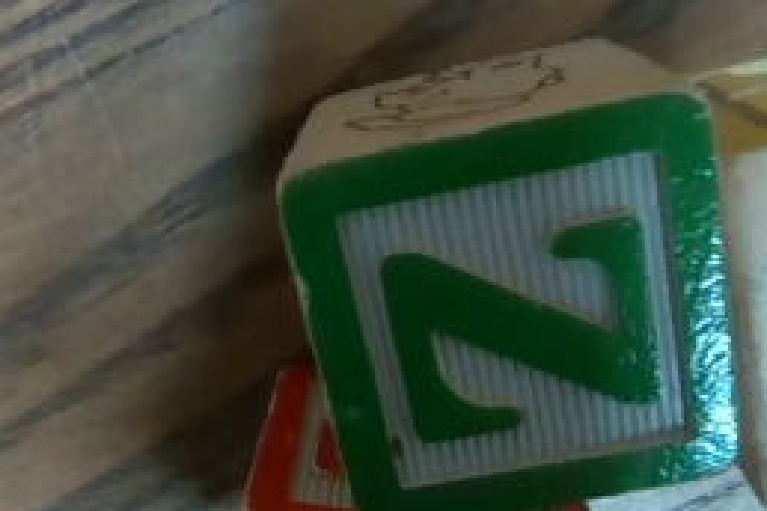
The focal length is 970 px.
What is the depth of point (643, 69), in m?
0.075
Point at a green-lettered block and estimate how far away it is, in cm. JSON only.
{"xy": [503, 179], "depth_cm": 6.6}
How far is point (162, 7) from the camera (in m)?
0.091
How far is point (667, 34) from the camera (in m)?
0.091
